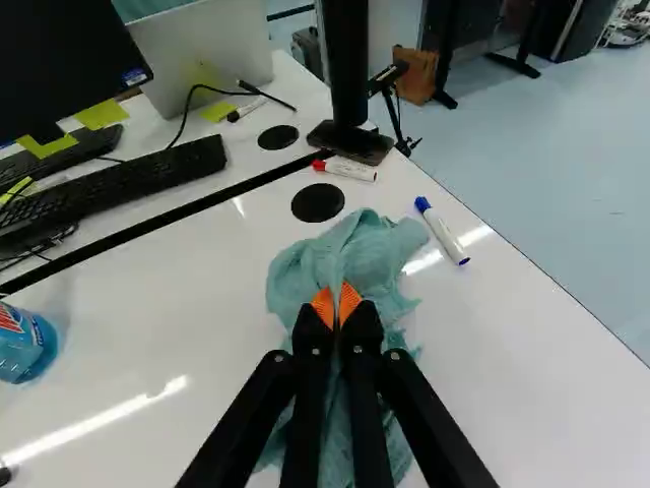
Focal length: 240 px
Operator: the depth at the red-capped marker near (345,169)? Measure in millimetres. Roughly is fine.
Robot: 424
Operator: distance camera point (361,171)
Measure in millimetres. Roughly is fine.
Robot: 415
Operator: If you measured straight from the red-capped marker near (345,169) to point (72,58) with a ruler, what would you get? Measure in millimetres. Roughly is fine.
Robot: 445
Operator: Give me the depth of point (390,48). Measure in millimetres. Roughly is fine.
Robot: 1963
